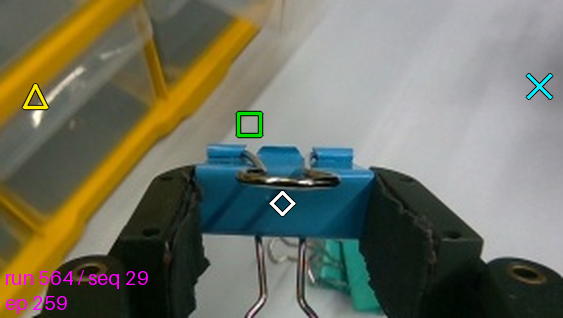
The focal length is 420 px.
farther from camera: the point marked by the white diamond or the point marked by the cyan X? the point marked by the cyan X
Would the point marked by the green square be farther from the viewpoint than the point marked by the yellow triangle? yes
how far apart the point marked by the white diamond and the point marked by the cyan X roughly 33.6 cm
